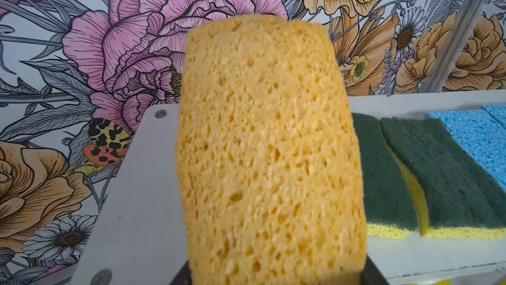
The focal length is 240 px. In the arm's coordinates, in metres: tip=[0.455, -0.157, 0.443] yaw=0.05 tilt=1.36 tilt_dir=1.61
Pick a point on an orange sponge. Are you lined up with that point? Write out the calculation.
Orange sponge: pixel (267, 155)
Going straight down, the gripper lands at: (277, 258)
Gap right in the picture: about -0.004 m
Gap up in the picture: about 0.005 m
Picture right, in the arm's axes = (cos(yaw), sin(yaw)) = (cos(0.05), sin(0.05)) = (0.999, 0.050)
Picture up, in the arm's axes = (-sin(yaw), cos(yaw)) = (-0.050, 0.999)
Move = gap right * picture right + gap up * picture up = -0.004 * (0.999, 0.050) + 0.005 * (-0.050, 0.999) = (-0.004, 0.005) m
Target = tip + move = (0.455, -0.157) + (-0.004, 0.005) = (0.451, -0.152) m
Distance to move = sqrt((-0.004)^2 + 0.005^2) = 0.006 m
Lined up (within 0.02 m)? 0.006 < 0.02, so yes
